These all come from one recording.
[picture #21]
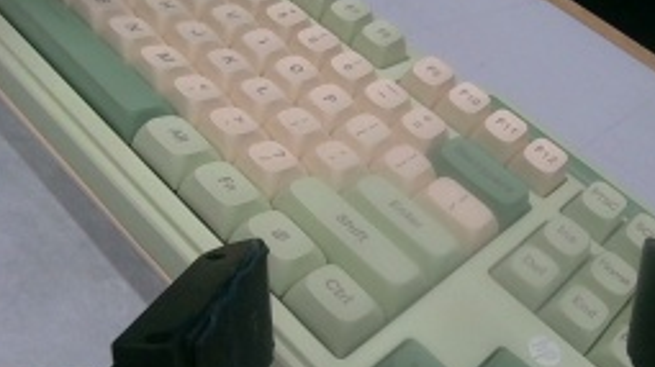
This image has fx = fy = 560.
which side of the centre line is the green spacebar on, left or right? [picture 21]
left
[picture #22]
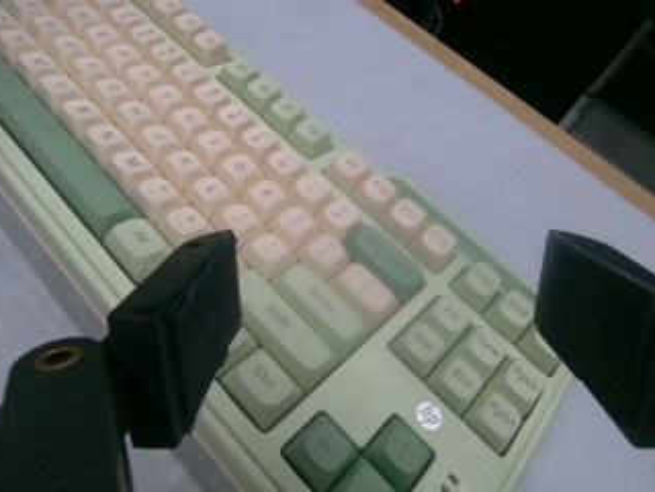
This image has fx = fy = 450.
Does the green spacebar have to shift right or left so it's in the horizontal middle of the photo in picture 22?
right
